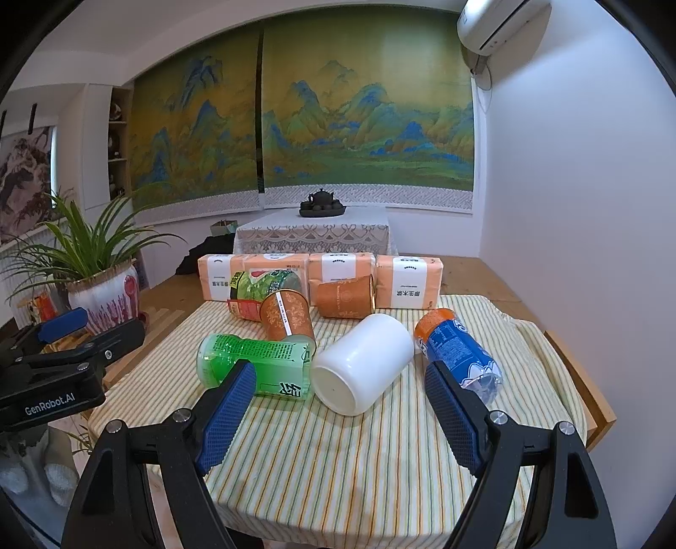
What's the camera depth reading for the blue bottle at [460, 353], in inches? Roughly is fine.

About 9in.

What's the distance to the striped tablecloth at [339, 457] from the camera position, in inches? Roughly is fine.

Roughly 8in from the viewpoint.

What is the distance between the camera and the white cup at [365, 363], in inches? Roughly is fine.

About 9in from the camera.

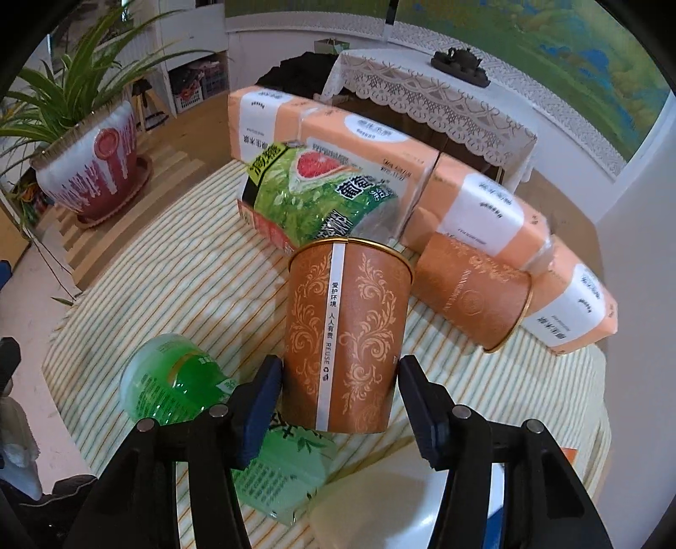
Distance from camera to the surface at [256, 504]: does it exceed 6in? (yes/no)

No.

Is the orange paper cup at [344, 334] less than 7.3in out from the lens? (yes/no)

Yes.

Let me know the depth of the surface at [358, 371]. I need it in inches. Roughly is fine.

It's roughly 4in from the lens.

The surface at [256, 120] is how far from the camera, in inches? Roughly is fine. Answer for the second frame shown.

Roughly 8in from the viewpoint.

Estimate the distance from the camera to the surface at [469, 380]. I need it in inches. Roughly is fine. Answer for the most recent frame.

Maybe 7in.

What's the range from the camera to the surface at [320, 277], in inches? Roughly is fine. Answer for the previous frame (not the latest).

I'd say 17in.

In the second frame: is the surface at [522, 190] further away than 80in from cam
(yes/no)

No.

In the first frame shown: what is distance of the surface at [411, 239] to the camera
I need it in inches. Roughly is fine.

68in or so.

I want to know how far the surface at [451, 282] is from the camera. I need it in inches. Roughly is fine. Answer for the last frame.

Estimated at 7in.

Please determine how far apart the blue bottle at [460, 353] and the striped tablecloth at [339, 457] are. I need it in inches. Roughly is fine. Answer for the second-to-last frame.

Just about 6in.

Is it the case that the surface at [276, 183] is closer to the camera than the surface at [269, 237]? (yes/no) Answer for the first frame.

No.

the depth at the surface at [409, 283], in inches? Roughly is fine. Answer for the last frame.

Roughly 5in from the viewpoint.

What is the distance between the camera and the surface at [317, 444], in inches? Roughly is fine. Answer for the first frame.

It's 8in away.

